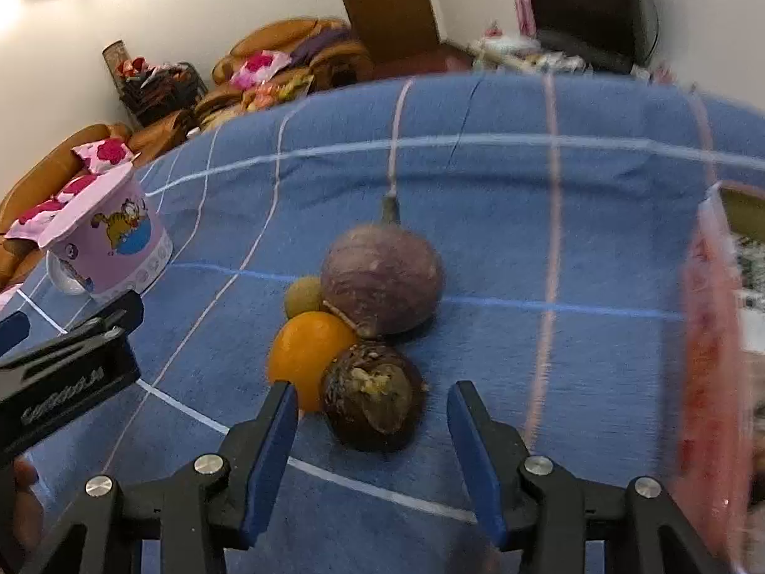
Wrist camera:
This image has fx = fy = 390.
[request] Let's figure out how wide the dark brown fruit near (x=370, y=389) is.
[reply] 3.6 centimetres.
[request] Which is the closer of the two, the dark brown fruit near (x=370, y=389) or the small yellow-brown fruit near (x=304, y=296)?
[reply] The dark brown fruit.
